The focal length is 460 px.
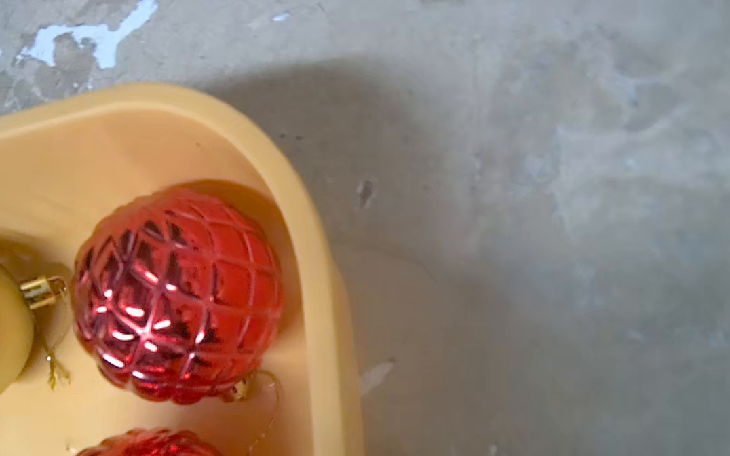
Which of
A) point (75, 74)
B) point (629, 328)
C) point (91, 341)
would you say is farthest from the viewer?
point (75, 74)

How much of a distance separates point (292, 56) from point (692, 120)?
0.125 meters

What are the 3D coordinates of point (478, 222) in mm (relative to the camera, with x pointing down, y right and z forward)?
(-1, 34, 145)

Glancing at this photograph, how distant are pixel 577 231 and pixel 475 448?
0.217 ft

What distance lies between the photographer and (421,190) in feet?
0.495

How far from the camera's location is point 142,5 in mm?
191

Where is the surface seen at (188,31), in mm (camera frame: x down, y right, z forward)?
(-69, -69, 183)

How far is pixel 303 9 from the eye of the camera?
174 millimetres

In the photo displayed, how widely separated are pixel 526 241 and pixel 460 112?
0.043 m

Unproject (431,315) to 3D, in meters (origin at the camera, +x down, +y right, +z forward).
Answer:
(0.026, 0.020, 0.142)

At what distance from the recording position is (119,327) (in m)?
0.105

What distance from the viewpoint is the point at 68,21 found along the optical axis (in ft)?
0.649

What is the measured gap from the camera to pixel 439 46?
0.160 meters

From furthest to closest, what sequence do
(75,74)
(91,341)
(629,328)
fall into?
(75,74) > (629,328) > (91,341)

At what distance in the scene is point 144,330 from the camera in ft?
0.340

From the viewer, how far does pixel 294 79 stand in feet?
0.554

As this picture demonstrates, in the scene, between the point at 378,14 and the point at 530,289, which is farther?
the point at 378,14

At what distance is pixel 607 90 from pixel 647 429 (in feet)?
0.296

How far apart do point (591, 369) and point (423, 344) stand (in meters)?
0.047

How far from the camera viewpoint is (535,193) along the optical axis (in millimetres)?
144

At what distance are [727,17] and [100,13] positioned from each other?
0.716 feet

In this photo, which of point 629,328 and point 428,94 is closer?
point 629,328

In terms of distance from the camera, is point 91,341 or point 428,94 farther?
point 428,94
